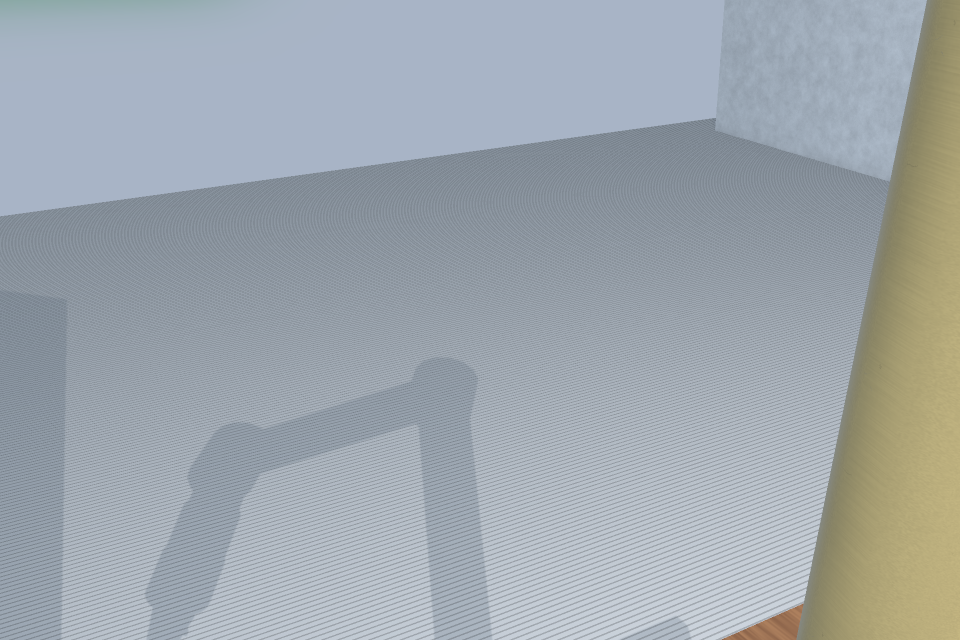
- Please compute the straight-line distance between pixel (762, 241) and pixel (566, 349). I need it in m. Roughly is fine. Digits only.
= 1.2
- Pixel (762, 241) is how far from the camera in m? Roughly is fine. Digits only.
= 3.6
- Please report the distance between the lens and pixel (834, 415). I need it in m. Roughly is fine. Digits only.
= 2.4
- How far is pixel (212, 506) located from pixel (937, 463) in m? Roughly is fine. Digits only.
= 2.0
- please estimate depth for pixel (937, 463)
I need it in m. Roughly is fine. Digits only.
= 0.2
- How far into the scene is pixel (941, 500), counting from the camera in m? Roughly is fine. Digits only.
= 0.2
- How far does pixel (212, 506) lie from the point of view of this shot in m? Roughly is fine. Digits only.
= 2.0
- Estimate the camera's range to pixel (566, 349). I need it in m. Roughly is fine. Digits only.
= 2.7
